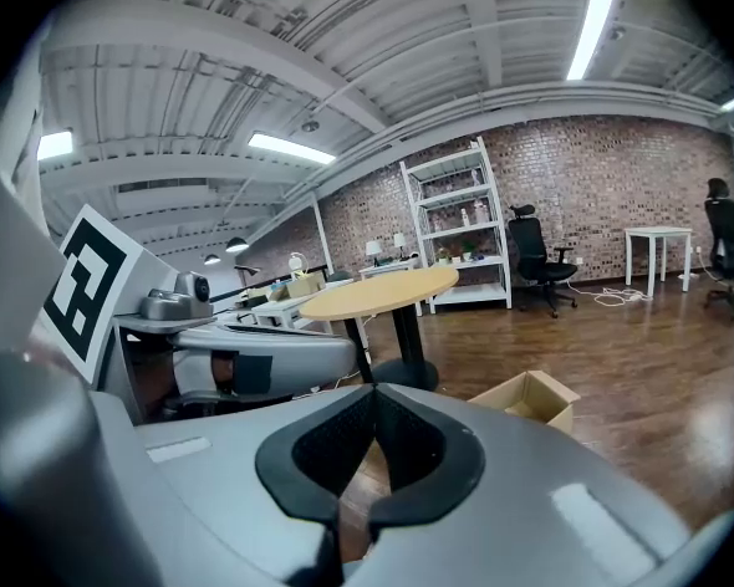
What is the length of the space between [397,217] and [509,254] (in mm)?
1792

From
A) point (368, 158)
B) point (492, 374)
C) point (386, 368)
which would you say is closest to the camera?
point (492, 374)

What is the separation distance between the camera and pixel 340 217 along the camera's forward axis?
3504 mm

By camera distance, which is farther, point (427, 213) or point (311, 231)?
point (311, 231)

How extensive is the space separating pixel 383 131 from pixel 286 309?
2.556 m

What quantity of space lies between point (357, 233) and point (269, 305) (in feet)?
7.809

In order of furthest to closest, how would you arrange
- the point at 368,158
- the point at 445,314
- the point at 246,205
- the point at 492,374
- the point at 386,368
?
the point at 246,205
the point at 368,158
the point at 445,314
the point at 386,368
the point at 492,374

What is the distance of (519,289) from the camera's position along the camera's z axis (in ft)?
7.230

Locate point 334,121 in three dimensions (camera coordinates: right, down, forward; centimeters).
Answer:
(-49.6, -247.0, 209.4)

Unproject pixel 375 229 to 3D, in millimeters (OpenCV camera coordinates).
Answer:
(138, -1131, 3183)

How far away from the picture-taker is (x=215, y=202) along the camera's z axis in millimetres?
3199

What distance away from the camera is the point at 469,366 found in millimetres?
1222

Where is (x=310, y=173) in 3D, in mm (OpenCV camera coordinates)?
(-1180, -2462, 3377)

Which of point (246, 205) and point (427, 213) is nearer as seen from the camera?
point (427, 213)

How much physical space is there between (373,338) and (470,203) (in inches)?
88.82

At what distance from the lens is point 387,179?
2.785 m

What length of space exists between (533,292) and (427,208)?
1944 mm

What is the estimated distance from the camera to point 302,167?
317.5 centimetres

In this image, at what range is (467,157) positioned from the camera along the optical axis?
5.553ft

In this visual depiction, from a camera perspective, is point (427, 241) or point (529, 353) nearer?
point (529, 353)

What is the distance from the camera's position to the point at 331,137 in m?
2.483

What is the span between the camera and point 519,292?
218.4cm

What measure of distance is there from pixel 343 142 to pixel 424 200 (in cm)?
198.2
